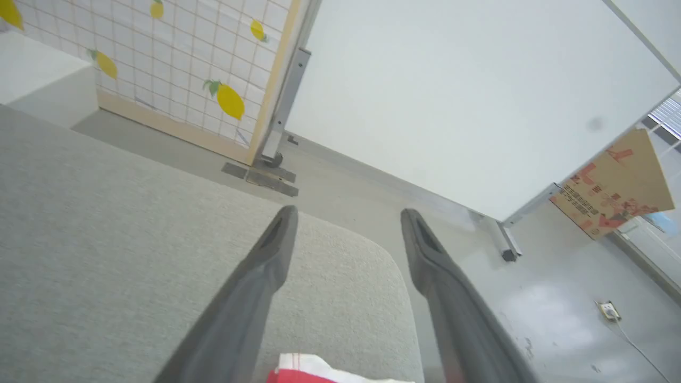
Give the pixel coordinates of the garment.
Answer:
(314, 372)

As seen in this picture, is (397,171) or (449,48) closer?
(449,48)

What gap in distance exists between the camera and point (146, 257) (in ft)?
0.783

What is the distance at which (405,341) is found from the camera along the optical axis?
320 millimetres

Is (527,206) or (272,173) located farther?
(527,206)

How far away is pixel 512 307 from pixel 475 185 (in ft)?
1.631

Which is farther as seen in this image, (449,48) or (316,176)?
(316,176)

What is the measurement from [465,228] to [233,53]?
1115 mm

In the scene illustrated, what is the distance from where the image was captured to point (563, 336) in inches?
39.34

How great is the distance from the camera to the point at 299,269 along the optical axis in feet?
1.017

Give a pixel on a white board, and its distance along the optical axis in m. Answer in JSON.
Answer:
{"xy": [451, 106], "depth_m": 0.918}

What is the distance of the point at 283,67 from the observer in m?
0.713

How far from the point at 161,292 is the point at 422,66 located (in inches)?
34.76

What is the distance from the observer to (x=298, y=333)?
25.9 centimetres

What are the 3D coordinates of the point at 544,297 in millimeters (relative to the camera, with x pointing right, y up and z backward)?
(883, -464, -1125)

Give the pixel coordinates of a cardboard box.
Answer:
(612, 185)

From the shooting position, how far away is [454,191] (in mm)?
1173

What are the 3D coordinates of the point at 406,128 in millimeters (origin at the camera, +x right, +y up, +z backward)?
(244, 232, -980)

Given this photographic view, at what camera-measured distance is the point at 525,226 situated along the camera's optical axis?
4.852ft

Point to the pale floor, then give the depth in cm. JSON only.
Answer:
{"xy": [559, 298], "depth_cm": 116.3}

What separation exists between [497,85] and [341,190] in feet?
2.090
